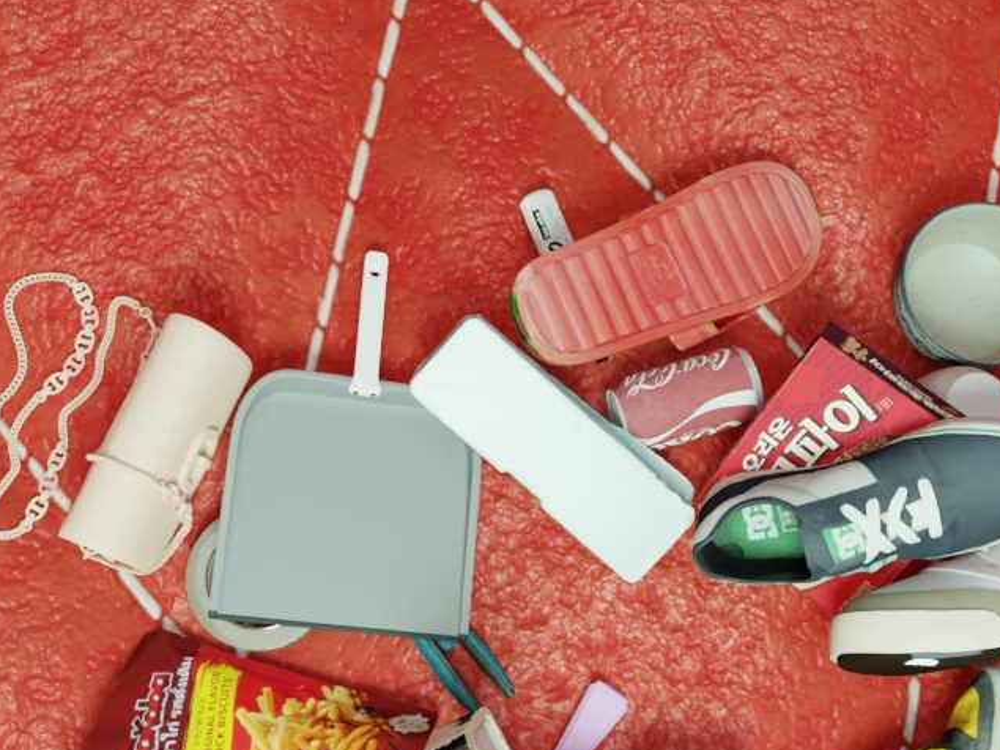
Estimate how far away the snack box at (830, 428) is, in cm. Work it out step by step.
Edge pixels: (953, 406), (805, 595)
True span parallel to the image plane ~ 15.5 cm
Span in the image = sqrt((953 - 805)**2 + (595 - 406)**2) = 240 px
Focal length ~ 1450 px
Distance = focal length * true span / span in the image = 1450 * 15.5 / 240 = 93.6 cm
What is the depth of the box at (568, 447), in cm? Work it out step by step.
Edge pixels: (441, 343), (674, 544)
True span parallel to the image plane ~ 19.7 cm
Span in the image = sqrt((674 - 441)**2 + (544 - 343)**2) = 308 px
Distance = focal length * true span / span in the image = 1450 * 19.7 / 308 = 92.7 cm
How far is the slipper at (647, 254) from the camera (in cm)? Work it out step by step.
Edge pixels: (525, 345), (818, 207)
True span parallel to the image plane ~ 22.0 cm
Span in the image = sqrt((818 - 525)**2 + (345 - 207)**2) = 324 px
Distance = focal length * true span / span in the image = 1450 * 22.0 / 324 = 98.5 cm
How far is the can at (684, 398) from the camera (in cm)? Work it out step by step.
Edge pixels: (611, 418), (760, 374)
True span parallel to the image plane ~ 10.5 cm
Span in the image = sqrt((760 - 611)**2 + (418 - 374)**2) = 155 px
Distance = focal length * true span / span in the image = 1450 * 10.5 / 155 = 98.2 cm
